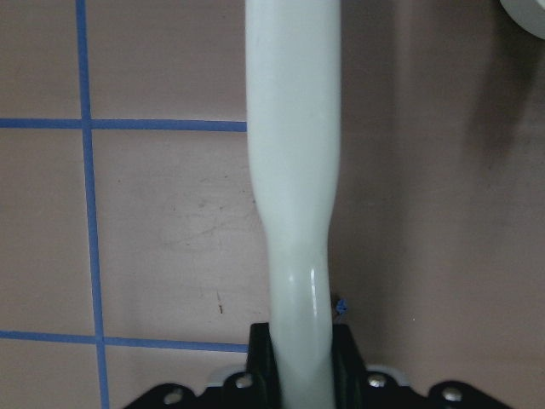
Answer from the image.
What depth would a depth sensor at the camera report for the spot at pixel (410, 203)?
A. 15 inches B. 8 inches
A
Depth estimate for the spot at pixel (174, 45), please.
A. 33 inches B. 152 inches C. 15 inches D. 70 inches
C
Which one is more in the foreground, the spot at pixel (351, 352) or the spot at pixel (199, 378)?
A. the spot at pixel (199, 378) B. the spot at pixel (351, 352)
B
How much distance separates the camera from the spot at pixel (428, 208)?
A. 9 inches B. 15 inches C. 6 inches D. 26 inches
B
